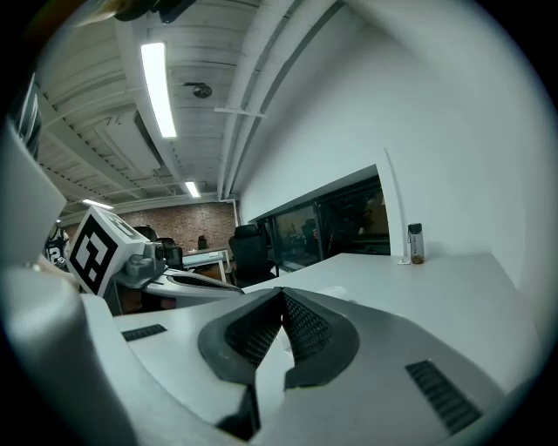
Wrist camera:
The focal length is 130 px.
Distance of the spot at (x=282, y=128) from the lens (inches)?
Around 64.7 in.
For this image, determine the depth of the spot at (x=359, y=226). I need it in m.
It's roughly 1.222 m from the lens.
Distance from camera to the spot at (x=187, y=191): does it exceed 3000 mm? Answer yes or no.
Yes
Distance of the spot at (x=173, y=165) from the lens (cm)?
It's about 229.0 cm away.
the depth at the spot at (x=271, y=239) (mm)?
The spot at (x=271, y=239) sits about 3052 mm away.
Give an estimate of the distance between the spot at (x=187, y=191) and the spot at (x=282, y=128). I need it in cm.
Roughly 376.2 cm.
